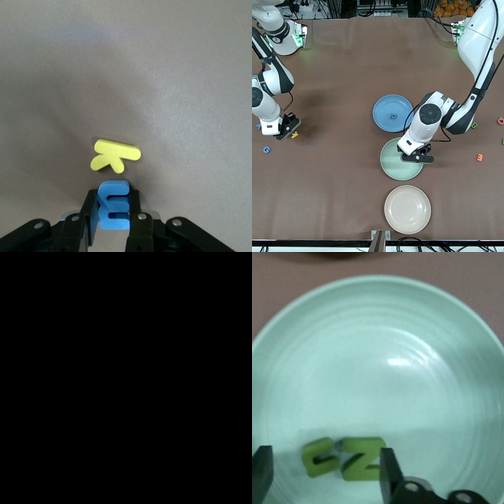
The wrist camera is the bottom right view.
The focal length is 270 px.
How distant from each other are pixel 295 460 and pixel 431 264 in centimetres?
17.9

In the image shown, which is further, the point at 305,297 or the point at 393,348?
the point at 393,348

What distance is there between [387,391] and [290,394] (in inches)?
2.79

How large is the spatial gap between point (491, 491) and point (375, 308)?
0.492 feet

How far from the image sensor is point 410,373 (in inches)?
8.11

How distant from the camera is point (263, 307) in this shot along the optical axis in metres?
0.19

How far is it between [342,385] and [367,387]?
18 millimetres

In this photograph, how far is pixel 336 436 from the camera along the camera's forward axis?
0.650 feet

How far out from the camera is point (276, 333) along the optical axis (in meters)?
0.17

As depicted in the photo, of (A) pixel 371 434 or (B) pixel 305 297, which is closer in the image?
(B) pixel 305 297

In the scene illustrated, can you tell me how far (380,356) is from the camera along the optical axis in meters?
0.20

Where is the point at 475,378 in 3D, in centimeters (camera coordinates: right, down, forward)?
(7.0, 0.0, 20.6)

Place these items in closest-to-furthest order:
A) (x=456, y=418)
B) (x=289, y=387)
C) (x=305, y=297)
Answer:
(x=305, y=297) < (x=289, y=387) < (x=456, y=418)

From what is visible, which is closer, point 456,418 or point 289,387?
point 289,387

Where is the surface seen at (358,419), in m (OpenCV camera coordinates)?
(-0.014, 0.030, 0.201)

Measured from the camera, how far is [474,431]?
0.692ft

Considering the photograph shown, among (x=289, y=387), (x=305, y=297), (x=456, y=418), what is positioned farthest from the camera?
(x=456, y=418)

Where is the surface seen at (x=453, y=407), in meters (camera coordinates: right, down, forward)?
(0.055, 0.022, 0.211)

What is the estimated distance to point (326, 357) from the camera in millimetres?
193

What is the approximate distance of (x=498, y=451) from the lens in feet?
0.67

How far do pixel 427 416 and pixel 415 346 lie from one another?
0.05 metres

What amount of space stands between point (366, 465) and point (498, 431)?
9.7 cm

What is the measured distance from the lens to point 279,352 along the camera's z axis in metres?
0.18
